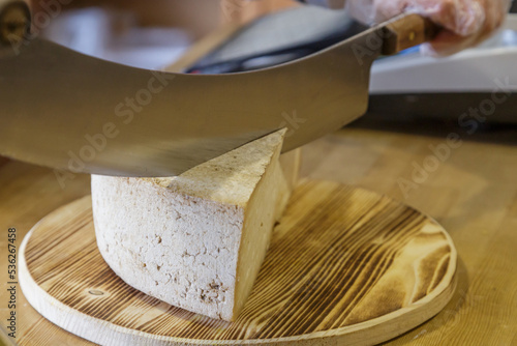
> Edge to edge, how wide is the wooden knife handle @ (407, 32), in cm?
2.8 cm or so.
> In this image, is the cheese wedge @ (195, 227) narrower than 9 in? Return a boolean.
True
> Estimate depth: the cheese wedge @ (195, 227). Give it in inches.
About 26.1 in from the camera.
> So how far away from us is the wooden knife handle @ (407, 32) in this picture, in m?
0.828 m.
